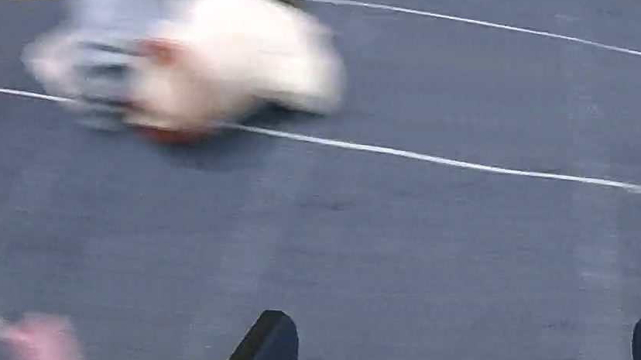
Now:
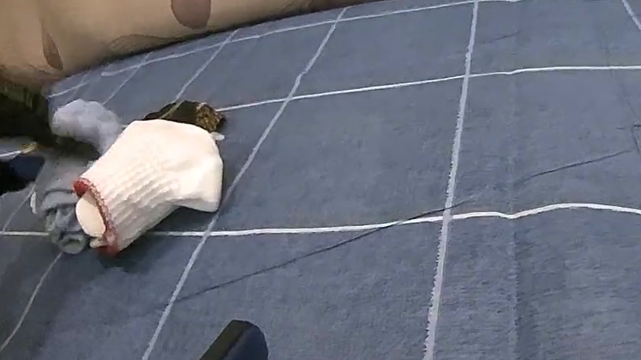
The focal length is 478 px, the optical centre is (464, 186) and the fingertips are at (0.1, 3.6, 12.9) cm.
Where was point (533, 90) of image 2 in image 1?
[609, 66]
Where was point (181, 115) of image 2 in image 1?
out of view
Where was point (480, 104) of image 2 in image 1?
[560, 65]
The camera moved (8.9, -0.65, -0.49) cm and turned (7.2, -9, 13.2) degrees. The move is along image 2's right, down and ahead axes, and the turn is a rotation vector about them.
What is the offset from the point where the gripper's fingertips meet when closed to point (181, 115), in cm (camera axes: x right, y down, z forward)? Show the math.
In image 1: out of view, so can't triangulate
Estimated depth ≈ 28.4 cm
Right of the camera ≈ -19.5 cm
Down from the camera ≈ -4.9 cm
Offset = (right, down, depth) − fingertips = (-19.5, -4.9, 28.4) − (0.1, 3.6, 12.9) = (-19.6, -8.5, 15.5) cm
If I closed now, would that point be between the fingertips? no
